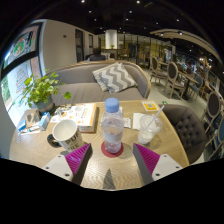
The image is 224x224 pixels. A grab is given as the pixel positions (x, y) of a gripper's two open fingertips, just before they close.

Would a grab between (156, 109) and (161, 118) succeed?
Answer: Yes

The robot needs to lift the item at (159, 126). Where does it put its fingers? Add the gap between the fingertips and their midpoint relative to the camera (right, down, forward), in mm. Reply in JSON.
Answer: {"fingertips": [[154, 111], [163, 115]], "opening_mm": 34, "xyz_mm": [151, 7, 254]}

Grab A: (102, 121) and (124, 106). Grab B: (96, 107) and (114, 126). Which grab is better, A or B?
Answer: A

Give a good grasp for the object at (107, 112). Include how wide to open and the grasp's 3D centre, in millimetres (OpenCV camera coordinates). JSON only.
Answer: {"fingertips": [[102, 105], [124, 119]], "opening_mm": 78, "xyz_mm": [-1, 1, 224]}

